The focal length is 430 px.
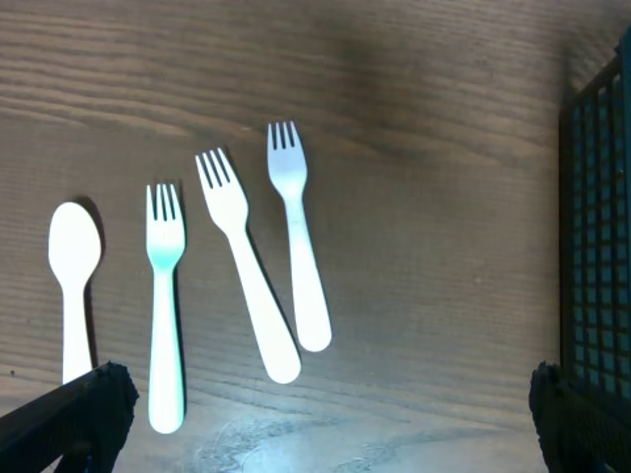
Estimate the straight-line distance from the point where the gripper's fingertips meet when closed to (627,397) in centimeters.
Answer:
19.4

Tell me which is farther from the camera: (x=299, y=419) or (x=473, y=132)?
(x=473, y=132)

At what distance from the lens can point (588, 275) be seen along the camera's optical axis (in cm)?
25.8

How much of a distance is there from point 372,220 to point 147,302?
0.531 feet

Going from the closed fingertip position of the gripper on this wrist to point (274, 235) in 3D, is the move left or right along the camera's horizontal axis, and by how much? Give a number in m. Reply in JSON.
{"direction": "left", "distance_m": 0.030}

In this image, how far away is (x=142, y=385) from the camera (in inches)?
11.11

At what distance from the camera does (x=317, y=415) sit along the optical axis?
28.0cm

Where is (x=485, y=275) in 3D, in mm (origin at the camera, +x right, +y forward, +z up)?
(118, 292, -27)

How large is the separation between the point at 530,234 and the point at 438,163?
0.082 meters

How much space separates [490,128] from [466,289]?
4.66 inches

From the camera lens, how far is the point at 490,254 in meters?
0.293

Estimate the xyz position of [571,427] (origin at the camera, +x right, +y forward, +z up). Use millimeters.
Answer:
(48, 78, -36)

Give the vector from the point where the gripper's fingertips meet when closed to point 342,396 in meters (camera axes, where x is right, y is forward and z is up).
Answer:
(0.016, 0.186, -0.072)

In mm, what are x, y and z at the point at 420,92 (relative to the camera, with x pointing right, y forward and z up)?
(76, 308, 105)

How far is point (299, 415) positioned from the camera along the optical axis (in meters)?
0.280

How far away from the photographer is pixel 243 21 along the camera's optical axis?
0.314 meters

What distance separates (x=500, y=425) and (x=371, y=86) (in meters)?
0.251

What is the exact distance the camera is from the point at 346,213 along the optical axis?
11.67 inches

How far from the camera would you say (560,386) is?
82mm

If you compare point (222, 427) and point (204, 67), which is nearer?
point (222, 427)

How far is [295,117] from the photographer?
0.305 metres

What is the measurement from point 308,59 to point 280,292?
0.553 ft

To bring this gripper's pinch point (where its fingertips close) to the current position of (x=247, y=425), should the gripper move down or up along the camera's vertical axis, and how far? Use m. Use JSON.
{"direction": "down", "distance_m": 0.089}

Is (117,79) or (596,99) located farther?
(117,79)

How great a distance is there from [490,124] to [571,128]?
53 mm
